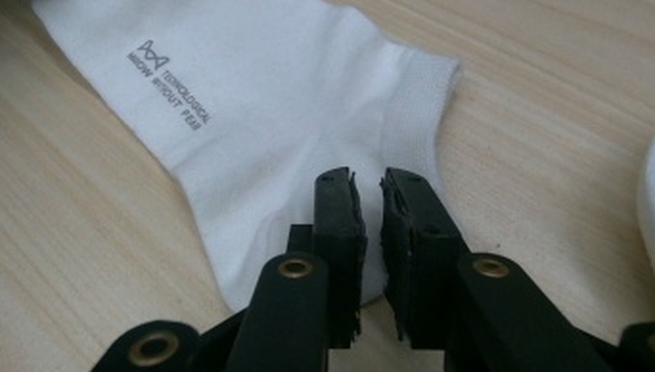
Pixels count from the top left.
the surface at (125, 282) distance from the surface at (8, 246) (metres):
0.041
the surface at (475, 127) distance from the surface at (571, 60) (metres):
0.042
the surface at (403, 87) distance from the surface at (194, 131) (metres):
0.061
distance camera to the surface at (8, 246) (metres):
0.125
